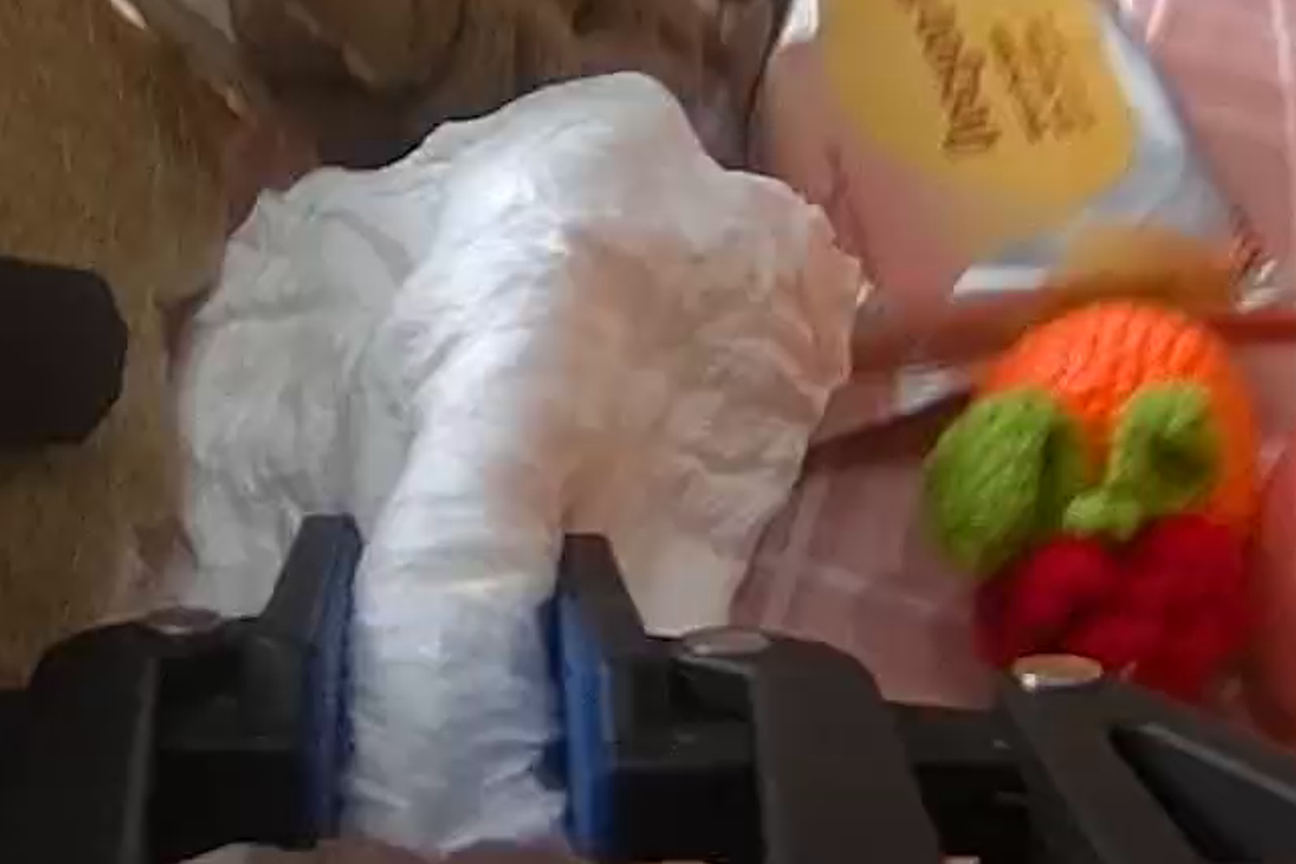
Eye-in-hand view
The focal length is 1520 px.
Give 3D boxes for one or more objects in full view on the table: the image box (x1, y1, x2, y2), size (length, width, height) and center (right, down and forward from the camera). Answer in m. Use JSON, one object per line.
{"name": "crocheted toy", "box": [923, 301, 1258, 696], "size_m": [0.043, 0.038, 0.045], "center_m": [0.053, 0.015, 0.186]}

